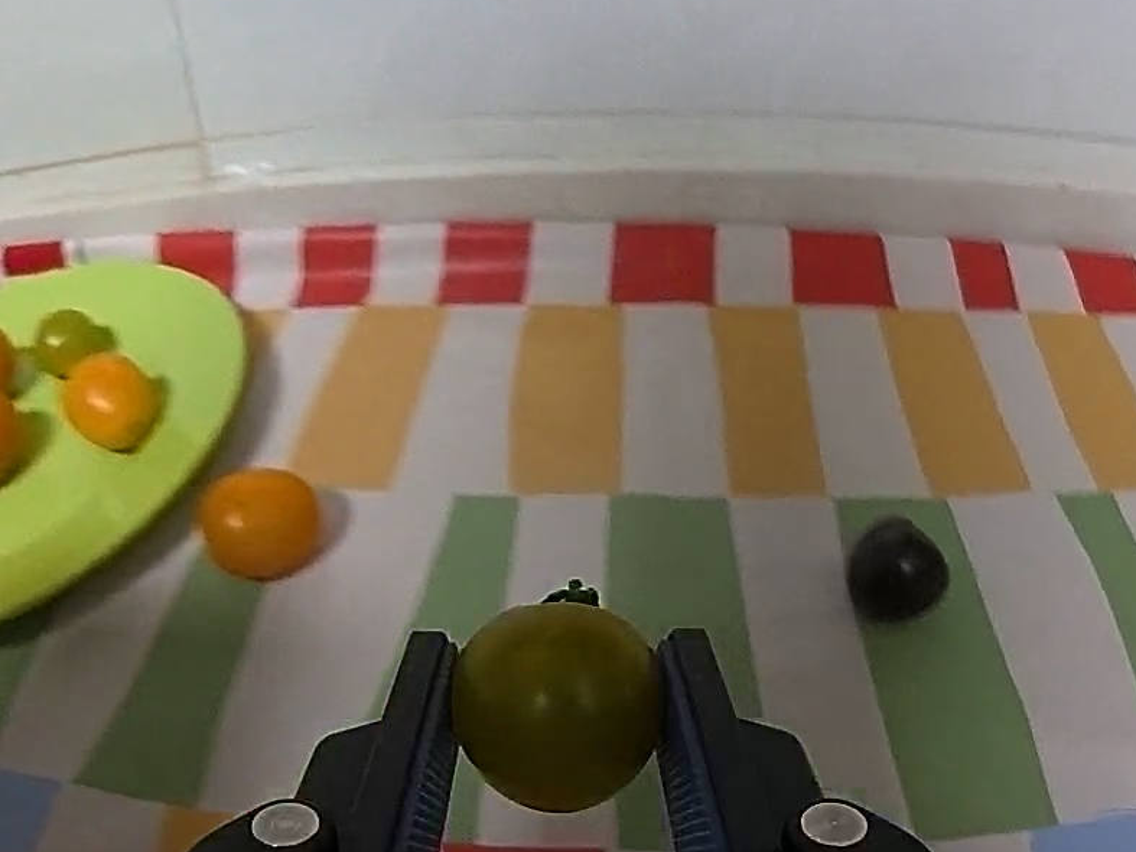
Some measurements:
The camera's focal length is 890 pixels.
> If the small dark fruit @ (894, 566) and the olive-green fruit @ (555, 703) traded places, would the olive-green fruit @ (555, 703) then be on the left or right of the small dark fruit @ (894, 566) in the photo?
Right
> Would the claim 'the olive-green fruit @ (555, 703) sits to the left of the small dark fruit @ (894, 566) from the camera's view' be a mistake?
No
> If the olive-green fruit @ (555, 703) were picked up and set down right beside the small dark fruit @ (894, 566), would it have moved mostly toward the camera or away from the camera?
Away from the camera
